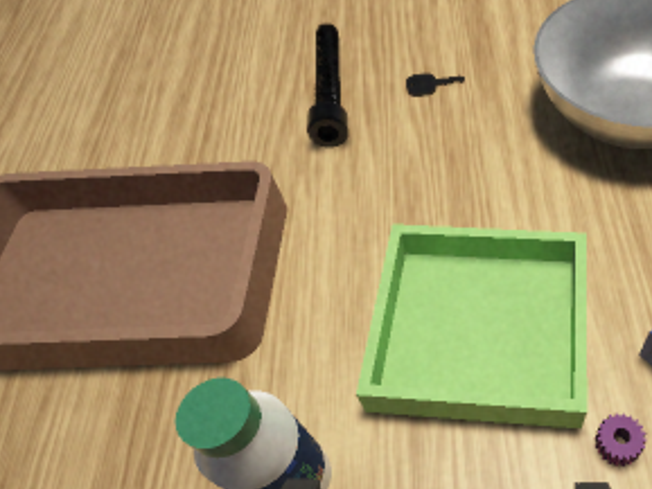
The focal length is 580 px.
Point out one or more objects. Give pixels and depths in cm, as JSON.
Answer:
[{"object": "bottle", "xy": [249, 442], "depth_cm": 24.7}, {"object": "gear", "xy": [623, 431], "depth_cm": 27.5}, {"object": "tray", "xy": [479, 327], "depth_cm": 34.3}]

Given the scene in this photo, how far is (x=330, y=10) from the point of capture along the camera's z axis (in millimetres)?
591

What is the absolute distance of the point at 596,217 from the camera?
1.222 ft

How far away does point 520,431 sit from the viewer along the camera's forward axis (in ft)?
0.987

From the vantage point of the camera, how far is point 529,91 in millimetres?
463

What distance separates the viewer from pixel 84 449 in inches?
14.61
